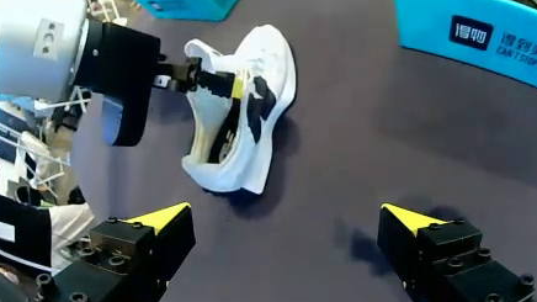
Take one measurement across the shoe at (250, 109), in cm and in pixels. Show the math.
Physical span ~ 14.1 cm
Edge pixels: (192, 108), (285, 110)
Span in the image = sqrt((285 - 192)**2 + (110 - 108)**2) = 93 px
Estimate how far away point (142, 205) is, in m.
0.48
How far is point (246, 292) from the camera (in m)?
0.33
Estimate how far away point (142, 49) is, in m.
0.21
